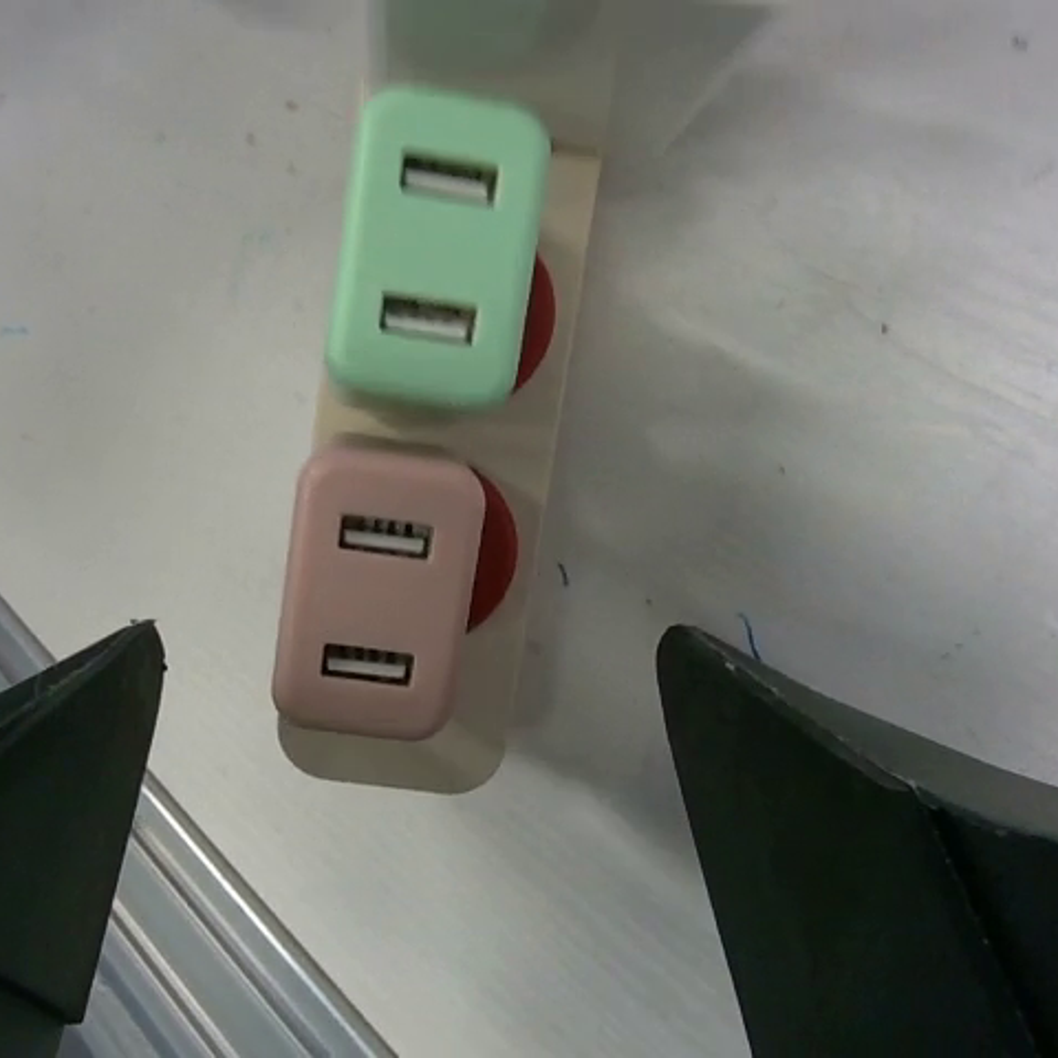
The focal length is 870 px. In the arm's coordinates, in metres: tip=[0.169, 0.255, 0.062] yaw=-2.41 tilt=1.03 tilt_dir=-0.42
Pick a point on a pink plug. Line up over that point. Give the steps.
Pink plug: at (378, 596)
Where the gripper would land: (408, 647)
Offset right in the image: about 0.009 m (measured in the arm's xy plane; from this camera angle, the point appears left of the landing spot)
Offset up in the image: about 0.010 m
Image right, in the arm's axes = (cos(yaw), sin(yaw)) = (cos(-2.41), sin(-2.41)) = (-0.744, -0.668)
Image up, in the arm's axes = (-sin(yaw), cos(yaw)) = (0.668, -0.744)
Move = offset right * image right + offset up * image up = 0.009 * (-0.744, -0.668) + 0.010 * (0.668, -0.744) = (0.000, -0.013) m
Target = tip + move = (0.169, 0.255) + (0.000, -0.013) = (0.169, 0.242) m
Length of the move = sqrt(0.000^2 + (-0.013)^2) = 0.013 m
Already lined up (within 0.02 m)? 0.013 < 0.02, so yes
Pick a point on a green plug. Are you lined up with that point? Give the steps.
Green plug: at (437, 217)
Where the gripper would land: (408, 647)
Offset right in the image: about 0.023 m
Offset up in the image: about 0.061 m
Image right, in the arm's axes = (cos(yaw), sin(yaw)) = (cos(-2.41), sin(-2.41)) = (-0.744, -0.668)
Image up, in the arm's axes = (-sin(yaw), cos(yaw)) = (0.668, -0.744)
Move = offset right * image right + offset up * image up = 0.023 * (-0.744, -0.668) + 0.061 * (0.668, -0.744) = (0.024, -0.061) m
Target = tip + move = (0.169, 0.255) + (0.024, -0.061) = (0.193, 0.194) m
Length of the move = sqrt(0.024^2 + (-0.061)^2) = 0.066 m
Lined up (within 0.02 m)? 0.066 >= 0.02, so no
